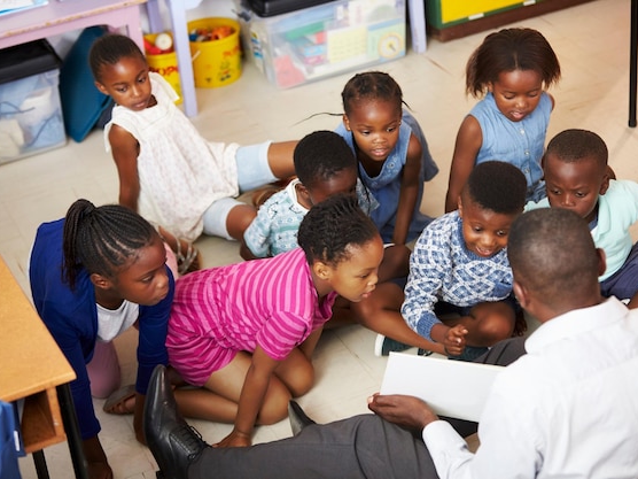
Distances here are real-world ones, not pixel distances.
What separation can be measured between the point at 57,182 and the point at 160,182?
0.59 metres

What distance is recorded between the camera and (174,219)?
300 cm

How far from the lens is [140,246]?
6.54 feet

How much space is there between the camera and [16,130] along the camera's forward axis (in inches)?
136

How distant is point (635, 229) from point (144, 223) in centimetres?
153

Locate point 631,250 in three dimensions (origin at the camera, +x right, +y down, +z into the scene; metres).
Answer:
(0.78, 0.03, 2.52)

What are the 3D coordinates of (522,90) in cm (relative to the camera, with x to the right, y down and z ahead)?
(54, -39, 266)

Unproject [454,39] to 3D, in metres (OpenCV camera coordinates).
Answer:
(0.55, -0.80, 4.07)

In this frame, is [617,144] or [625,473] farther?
[617,144]

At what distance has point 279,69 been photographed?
12.5ft

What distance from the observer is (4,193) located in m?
3.34

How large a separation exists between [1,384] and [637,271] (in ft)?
5.05

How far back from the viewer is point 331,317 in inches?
102

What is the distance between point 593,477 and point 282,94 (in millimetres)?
2515

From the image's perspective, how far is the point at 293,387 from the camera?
7.97 feet

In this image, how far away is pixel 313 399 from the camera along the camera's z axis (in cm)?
244

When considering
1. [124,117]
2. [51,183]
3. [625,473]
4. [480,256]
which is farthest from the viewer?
[51,183]

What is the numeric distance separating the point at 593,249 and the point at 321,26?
2.41 metres

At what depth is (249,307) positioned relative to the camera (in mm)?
2307

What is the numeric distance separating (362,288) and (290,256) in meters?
0.25

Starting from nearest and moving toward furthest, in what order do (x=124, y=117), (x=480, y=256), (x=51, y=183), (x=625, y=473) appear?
(x=625, y=473), (x=480, y=256), (x=124, y=117), (x=51, y=183)

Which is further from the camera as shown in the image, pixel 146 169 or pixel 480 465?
pixel 146 169

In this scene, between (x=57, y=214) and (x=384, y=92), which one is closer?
(x=384, y=92)
